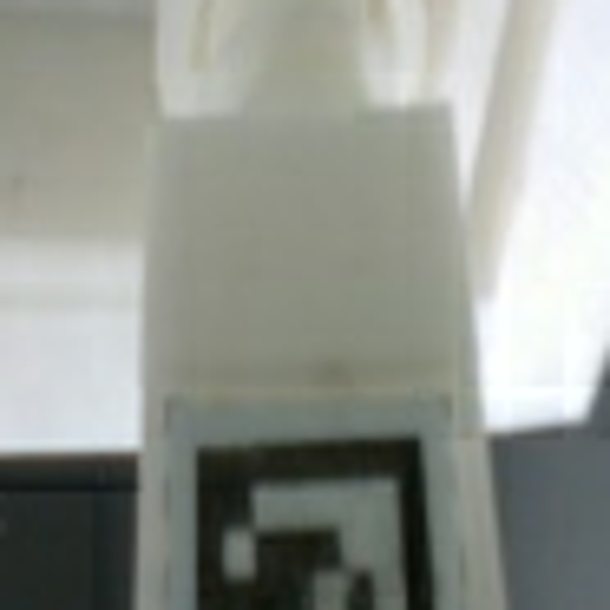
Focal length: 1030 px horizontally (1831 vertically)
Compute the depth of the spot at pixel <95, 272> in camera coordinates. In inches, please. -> From where the picture was taken, the spot at pixel <95, 272> is about 5.7 inches away.
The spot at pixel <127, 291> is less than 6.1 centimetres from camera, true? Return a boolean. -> false
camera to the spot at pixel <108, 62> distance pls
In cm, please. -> The estimated depth of the spot at pixel <108, 62> from the camera is 15.2 centimetres.
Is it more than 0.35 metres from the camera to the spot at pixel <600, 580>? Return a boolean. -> false
